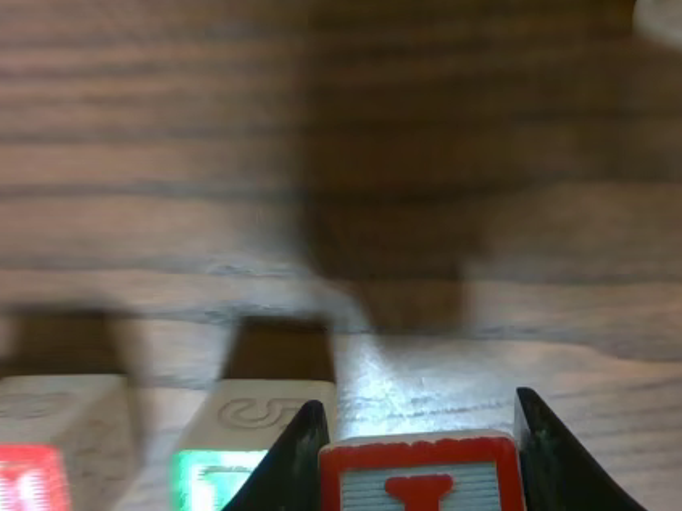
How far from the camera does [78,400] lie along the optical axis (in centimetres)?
12.4

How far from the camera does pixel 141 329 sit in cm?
13.3

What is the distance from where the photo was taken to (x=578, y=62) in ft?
0.362

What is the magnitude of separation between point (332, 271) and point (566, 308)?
0.189ft

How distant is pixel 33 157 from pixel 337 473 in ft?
0.328

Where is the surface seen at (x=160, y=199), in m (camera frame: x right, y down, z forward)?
(-0.041, -0.013, 0.125)

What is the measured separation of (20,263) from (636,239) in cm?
14.6

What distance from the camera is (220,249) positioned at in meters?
0.127

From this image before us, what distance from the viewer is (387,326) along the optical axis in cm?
12.7

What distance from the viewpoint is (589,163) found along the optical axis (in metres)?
0.115

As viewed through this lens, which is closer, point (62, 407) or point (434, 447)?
point (434, 447)

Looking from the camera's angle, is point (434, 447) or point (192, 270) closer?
point (434, 447)

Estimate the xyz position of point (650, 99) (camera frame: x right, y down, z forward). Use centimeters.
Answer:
(7.0, -3.6, 11.0)

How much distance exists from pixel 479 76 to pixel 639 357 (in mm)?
80

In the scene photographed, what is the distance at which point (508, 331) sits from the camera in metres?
0.125

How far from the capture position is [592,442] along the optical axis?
13.0 cm

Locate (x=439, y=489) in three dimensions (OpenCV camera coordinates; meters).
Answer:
(0.014, 0.033, 0.073)

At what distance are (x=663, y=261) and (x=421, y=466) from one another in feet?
0.278

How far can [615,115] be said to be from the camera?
0.112 metres

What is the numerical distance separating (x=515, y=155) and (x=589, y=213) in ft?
0.075
